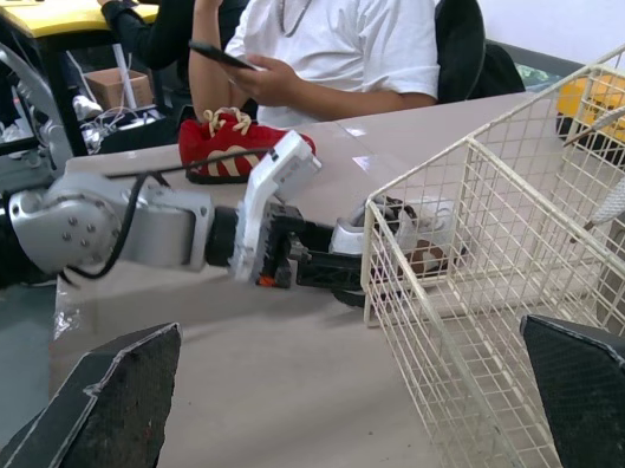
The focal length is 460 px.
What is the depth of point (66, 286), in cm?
39.6
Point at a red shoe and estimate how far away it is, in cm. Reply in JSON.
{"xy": [227, 130], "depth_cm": 54.6}
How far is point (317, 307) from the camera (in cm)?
36.9
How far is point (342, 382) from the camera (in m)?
0.310
